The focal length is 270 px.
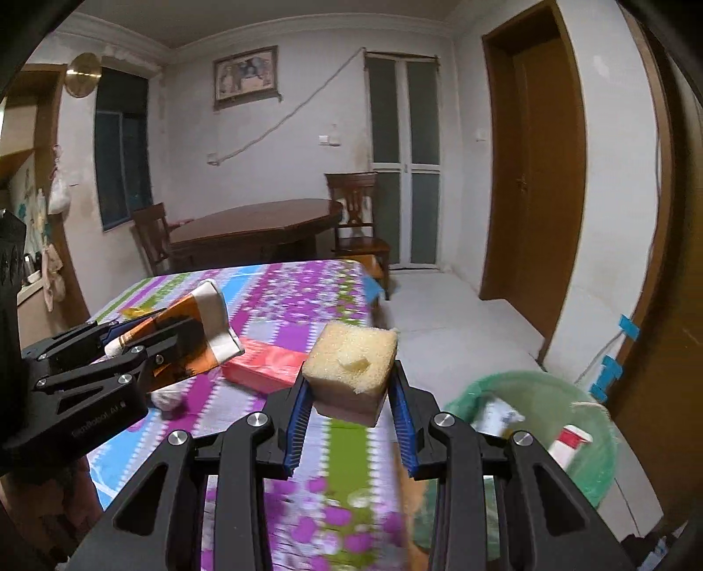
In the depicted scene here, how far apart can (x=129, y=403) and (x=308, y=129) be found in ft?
7.488

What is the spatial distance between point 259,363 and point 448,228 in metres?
2.348

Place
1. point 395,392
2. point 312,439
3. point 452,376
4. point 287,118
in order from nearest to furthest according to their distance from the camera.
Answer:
1. point 395,392
2. point 312,439
3. point 452,376
4. point 287,118

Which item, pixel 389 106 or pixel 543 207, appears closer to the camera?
pixel 543 207

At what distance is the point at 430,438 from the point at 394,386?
2.8 centimetres

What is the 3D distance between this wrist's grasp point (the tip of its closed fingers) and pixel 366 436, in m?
0.145

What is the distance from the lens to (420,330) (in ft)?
5.395

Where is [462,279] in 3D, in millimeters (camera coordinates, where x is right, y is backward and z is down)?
(1001, -2303, -183)

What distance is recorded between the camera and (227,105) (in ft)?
5.436

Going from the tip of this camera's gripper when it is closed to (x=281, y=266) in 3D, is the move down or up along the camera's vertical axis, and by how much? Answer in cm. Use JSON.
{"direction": "up", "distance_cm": 12.4}

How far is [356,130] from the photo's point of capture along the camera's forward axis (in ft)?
6.155

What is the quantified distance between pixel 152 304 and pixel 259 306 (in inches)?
12.23

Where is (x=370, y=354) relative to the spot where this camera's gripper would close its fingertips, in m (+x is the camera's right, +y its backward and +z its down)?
(0.006, 0.032, -0.016)

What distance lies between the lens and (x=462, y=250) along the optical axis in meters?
2.230

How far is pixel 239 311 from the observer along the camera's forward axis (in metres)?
0.481

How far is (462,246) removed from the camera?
224.6 cm

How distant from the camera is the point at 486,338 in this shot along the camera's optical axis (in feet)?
4.968

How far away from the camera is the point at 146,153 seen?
1.638m

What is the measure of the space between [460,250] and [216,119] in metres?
2.468

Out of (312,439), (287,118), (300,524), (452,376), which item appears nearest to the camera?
(300,524)

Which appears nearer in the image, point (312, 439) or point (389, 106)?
point (312, 439)

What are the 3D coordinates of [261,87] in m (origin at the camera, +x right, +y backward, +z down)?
(-0.730, -1.605, -1.733)

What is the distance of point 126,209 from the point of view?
1.477 meters

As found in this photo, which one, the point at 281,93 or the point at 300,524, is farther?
the point at 281,93

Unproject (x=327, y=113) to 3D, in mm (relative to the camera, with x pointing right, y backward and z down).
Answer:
(-194, -1792, -1499)

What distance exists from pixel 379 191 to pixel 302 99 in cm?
105.1

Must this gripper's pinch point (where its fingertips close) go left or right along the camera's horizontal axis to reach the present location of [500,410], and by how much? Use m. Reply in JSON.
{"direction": "right", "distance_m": 0.194}
